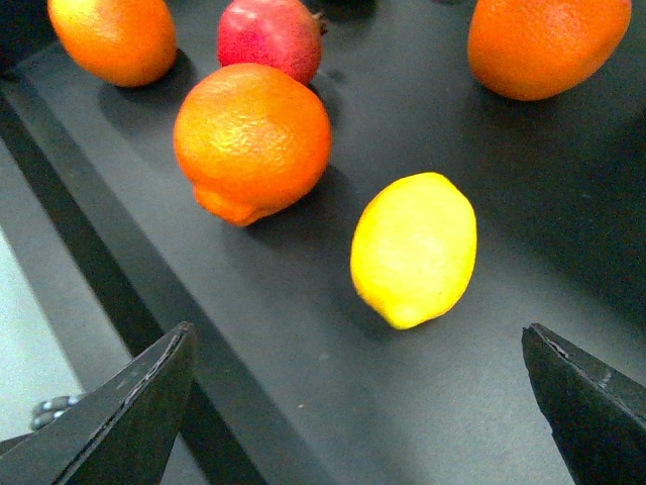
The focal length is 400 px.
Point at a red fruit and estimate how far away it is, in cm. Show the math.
Pixel: (270, 35)
Opposite edges: (219, 24), (321, 46)
Size in pixels = sqrt((321 - 219)^2 + (46 - 24)^2) = 104 px
Actual size ≈ 7.8 cm
Depth = focal length * actual size / size in pixels = 400 * 7.8 / 104 = 30.0 cm
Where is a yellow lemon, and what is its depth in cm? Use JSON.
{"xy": [415, 252], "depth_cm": 19.3}
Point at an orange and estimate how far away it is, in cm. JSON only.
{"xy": [253, 141], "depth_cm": 21.6}
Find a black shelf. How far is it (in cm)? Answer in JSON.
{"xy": [303, 405], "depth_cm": 22.3}
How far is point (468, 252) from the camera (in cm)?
20.3
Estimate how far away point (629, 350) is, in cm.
21.4
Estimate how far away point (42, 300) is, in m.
0.196
